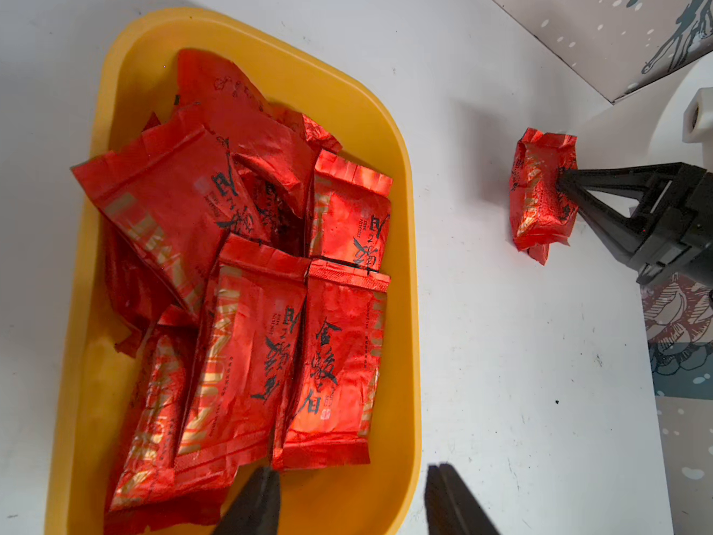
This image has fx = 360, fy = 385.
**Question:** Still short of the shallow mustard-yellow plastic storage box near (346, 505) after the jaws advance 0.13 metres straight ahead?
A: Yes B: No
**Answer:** B

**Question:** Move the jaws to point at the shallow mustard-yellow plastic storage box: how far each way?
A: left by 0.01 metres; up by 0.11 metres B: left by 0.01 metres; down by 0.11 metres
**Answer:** B

